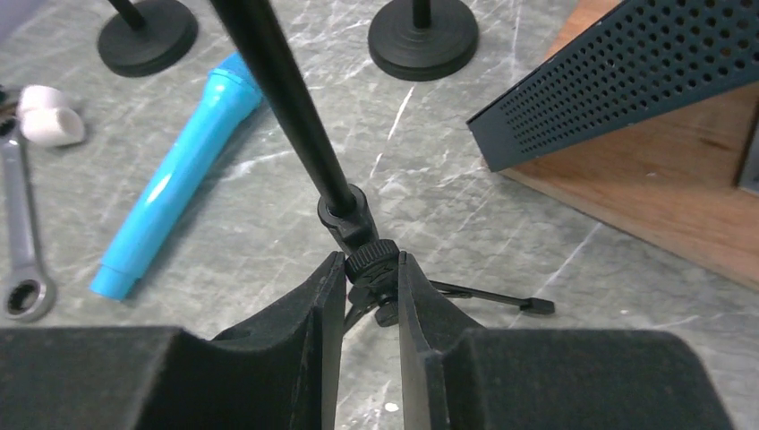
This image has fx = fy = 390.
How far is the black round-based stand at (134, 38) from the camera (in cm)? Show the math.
True size ≈ 10.8 cm
Edges: (98, 38), (196, 38)
Size in the image = 196 − 98 = 98 px
Distance = focal length × true size / size in the image = 390 × 10.8 / 98 = 43.0 cm
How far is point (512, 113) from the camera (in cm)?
23.1
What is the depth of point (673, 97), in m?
0.135
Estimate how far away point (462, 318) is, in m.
0.087
